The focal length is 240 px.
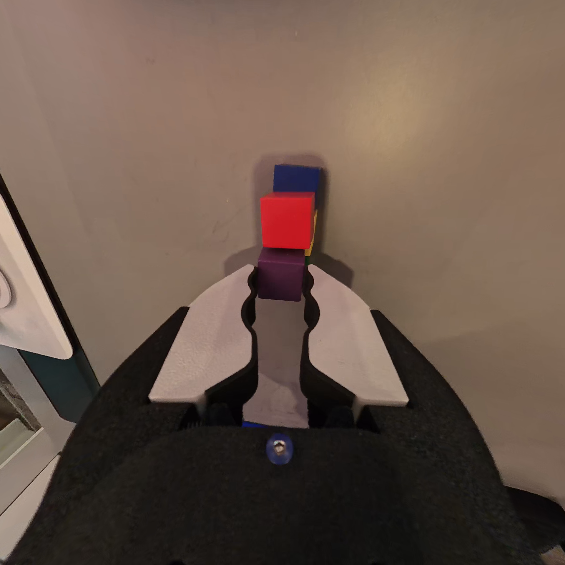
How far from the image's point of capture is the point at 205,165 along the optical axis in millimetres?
162

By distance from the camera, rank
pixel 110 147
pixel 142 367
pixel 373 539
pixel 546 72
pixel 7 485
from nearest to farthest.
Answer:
pixel 373 539 < pixel 142 367 < pixel 546 72 < pixel 110 147 < pixel 7 485

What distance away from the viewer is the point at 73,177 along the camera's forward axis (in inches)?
7.30

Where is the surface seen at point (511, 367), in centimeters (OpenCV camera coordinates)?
(18.0, 6.7, 18.6)

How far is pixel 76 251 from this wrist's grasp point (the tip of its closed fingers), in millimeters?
205

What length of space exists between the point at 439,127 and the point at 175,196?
173 millimetres

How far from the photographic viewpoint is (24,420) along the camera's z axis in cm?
241.9

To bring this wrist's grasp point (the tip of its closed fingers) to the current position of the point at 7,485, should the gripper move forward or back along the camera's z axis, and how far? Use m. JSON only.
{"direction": "forward", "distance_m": 1.952}

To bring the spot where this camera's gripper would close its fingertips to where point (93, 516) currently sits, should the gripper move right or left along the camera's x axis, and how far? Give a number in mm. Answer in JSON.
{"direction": "left", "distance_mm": 31}

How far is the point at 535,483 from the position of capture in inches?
9.44

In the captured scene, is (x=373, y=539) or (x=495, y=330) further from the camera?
(x=495, y=330)

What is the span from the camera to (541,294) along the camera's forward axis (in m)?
0.157

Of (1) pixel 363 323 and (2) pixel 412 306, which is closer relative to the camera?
(1) pixel 363 323

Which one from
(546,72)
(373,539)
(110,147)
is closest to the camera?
(373,539)

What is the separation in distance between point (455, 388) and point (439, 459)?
201 mm

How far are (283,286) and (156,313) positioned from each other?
0.167 meters

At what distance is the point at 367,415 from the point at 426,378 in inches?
0.87

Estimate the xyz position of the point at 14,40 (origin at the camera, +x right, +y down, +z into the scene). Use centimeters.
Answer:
(-16.9, -15.3, 15.0)

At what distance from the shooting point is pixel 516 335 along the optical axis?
173mm

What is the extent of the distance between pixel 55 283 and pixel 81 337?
0.073 meters

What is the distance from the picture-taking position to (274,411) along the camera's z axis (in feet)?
0.899

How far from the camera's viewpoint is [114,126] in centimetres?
16.2

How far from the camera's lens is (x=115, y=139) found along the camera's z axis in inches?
6.52

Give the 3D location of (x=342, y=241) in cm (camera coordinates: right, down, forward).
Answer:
(4.3, -2.9, 16.8)

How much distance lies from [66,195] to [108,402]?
214mm

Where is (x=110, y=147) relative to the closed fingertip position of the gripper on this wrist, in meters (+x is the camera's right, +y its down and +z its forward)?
(-0.121, -0.089, 0.025)

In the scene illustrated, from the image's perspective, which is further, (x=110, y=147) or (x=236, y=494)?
(x=110, y=147)
